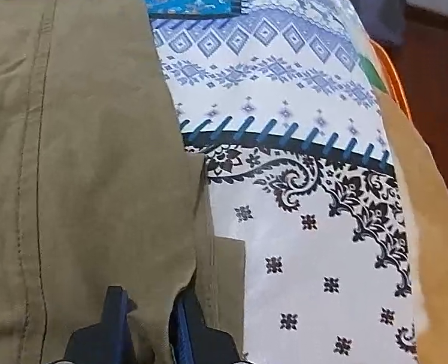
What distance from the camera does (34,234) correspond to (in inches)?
4.88

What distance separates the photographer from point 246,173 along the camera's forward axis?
6.30 inches

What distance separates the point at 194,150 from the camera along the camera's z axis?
165 millimetres

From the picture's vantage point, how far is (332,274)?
0.138 metres

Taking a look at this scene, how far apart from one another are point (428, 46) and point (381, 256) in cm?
157.1

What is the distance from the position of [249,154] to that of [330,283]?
0.214ft

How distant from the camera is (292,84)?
19.1 centimetres

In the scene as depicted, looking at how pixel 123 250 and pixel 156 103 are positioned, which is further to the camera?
pixel 156 103

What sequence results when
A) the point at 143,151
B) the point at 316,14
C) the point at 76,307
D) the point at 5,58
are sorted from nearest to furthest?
the point at 76,307
the point at 143,151
the point at 5,58
the point at 316,14

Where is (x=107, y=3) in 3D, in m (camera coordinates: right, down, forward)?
(-0.074, -0.124, 0.224)

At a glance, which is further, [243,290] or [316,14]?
[316,14]

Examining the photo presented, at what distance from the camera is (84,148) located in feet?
0.472

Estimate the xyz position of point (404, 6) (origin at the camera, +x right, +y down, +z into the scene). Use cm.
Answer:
(70.3, -65.2, 115.6)

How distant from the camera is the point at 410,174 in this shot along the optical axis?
18.1 cm

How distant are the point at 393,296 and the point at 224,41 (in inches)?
6.59

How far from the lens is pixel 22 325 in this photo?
107 mm

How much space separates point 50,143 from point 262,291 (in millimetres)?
106

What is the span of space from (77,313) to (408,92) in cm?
127.0

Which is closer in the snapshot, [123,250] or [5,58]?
[123,250]

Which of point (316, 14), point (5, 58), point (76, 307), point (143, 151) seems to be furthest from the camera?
point (316, 14)

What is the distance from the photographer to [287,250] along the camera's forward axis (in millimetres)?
143

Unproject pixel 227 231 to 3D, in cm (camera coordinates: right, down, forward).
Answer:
(0.1, 1.9, 14.6)

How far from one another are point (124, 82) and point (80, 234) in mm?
84
